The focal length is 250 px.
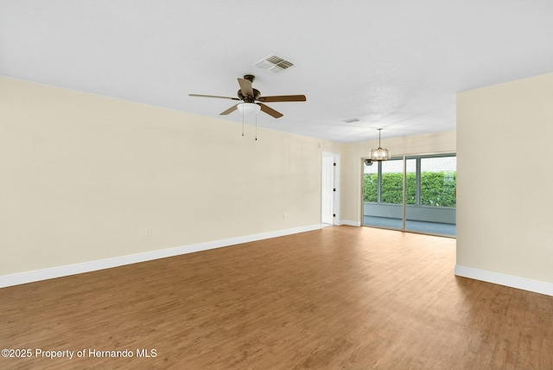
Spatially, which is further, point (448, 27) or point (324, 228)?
point (324, 228)

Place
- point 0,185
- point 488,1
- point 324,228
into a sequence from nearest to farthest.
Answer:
1. point 488,1
2. point 0,185
3. point 324,228

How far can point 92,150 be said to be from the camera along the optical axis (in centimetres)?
381

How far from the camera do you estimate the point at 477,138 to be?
140 inches

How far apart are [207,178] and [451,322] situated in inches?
171

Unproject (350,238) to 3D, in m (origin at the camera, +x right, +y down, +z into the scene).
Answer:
(1.82, 1.31, 6.12)

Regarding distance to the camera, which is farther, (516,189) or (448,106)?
(448,106)

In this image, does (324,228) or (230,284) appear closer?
(230,284)

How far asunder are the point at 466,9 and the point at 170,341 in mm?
3564

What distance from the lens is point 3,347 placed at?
1973 millimetres

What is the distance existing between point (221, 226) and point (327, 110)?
3.15 m

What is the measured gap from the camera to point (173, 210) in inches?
182

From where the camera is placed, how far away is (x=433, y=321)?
2.38 metres

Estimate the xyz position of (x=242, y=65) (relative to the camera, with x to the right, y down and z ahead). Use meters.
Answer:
(-0.39, -1.38, 2.87)

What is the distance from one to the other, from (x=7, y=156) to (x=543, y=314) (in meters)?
6.48

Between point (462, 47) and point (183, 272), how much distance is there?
439 centimetres

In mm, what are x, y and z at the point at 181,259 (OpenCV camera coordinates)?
(-1672, 1309, 4355)

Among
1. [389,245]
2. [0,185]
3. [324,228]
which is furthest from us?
[324,228]

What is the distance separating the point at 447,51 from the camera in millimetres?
2572

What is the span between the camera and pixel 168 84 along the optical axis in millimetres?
3471

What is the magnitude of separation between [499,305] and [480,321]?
0.57 metres

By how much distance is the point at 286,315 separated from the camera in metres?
2.47

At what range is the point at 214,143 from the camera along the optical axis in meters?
5.18
